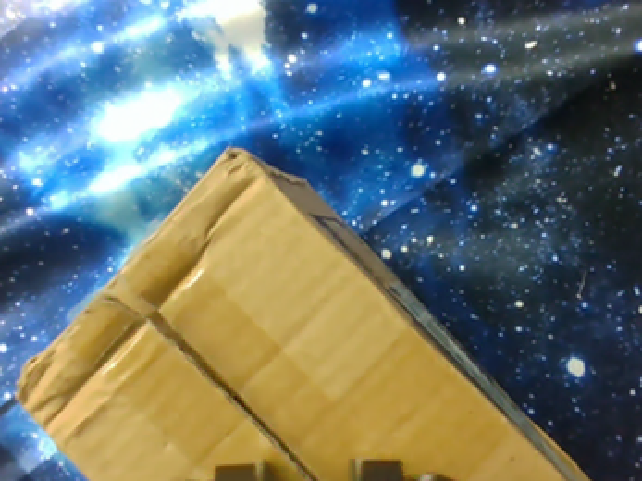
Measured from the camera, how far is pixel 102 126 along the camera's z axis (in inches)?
16.38

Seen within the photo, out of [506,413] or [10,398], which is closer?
[506,413]

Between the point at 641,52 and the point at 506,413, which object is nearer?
the point at 506,413

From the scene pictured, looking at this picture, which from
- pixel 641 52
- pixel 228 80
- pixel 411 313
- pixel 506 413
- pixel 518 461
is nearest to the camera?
pixel 518 461

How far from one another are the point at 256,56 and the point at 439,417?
0.216 m

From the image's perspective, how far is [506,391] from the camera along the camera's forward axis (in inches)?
15.46

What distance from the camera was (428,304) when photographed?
0.398m

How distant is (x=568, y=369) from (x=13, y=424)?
276 millimetres

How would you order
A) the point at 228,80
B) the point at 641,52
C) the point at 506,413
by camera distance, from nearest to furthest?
the point at 506,413
the point at 641,52
the point at 228,80

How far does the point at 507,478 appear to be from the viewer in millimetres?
260

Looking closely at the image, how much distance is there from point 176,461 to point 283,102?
0.649ft

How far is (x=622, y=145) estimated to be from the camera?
388mm

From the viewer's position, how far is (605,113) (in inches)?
15.26

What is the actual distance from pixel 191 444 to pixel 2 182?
0.224 metres

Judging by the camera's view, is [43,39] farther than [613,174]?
Yes

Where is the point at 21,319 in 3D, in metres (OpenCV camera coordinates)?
(-0.151, 0.040, 0.424)

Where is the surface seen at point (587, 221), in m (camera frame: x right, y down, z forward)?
(0.124, -0.009, 0.390)

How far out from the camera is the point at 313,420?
0.261 metres

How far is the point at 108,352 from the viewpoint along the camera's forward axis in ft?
0.871

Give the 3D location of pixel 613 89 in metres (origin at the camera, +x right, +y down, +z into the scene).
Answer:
(0.134, -0.069, 0.386)

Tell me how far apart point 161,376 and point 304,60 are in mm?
196

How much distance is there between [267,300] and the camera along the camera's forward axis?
26.4 cm

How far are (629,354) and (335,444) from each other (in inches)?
7.33
